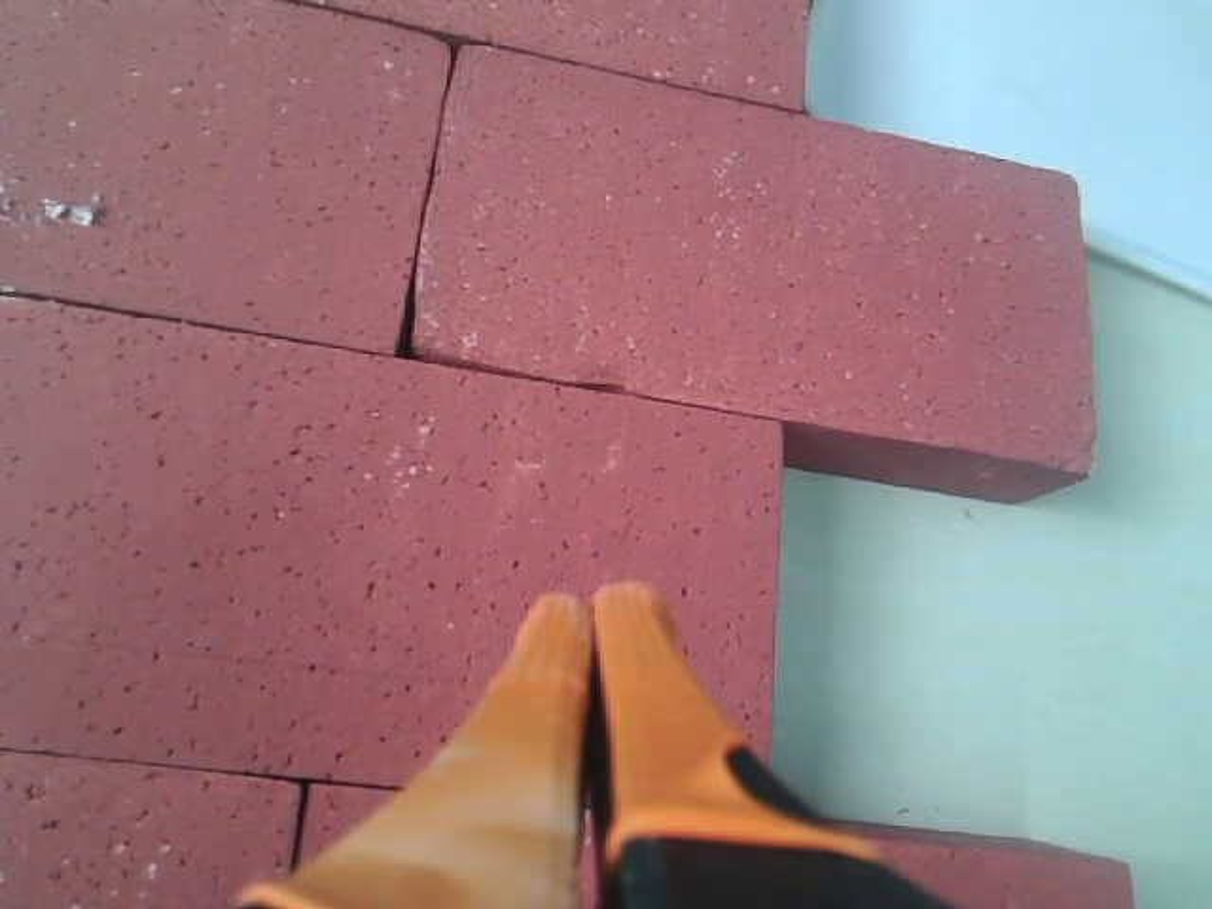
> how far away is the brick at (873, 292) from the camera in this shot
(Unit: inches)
That's 12.7 in.
